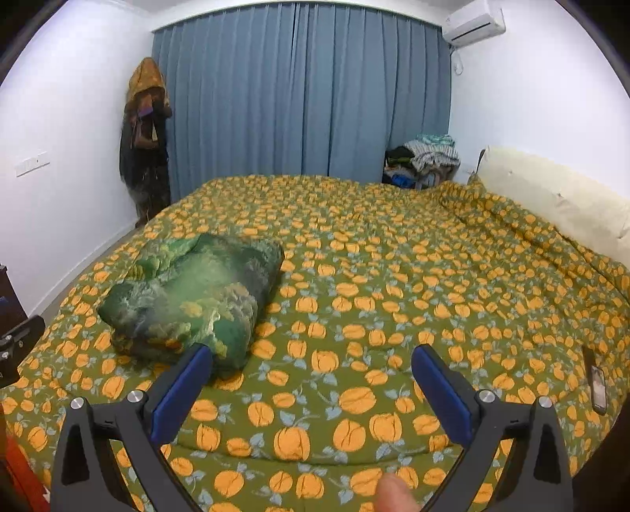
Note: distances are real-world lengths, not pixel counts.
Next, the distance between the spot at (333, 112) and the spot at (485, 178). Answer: 136.8 centimeters
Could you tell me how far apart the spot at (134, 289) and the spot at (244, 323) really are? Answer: 19.7 centimeters
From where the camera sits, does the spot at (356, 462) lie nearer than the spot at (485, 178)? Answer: yes
